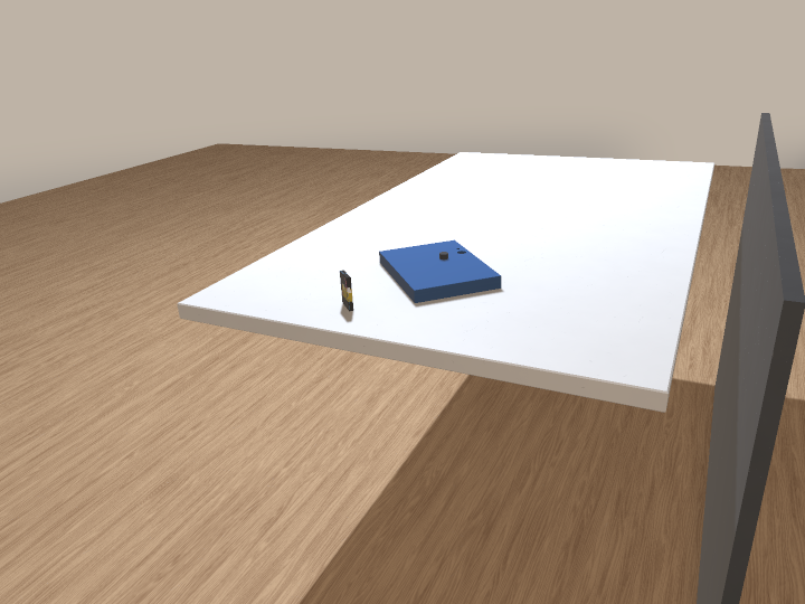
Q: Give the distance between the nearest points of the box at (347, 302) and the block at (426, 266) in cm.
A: 10
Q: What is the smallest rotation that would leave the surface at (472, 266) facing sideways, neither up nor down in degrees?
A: 90
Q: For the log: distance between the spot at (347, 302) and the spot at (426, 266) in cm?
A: 18
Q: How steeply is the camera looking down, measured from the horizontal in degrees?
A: 24
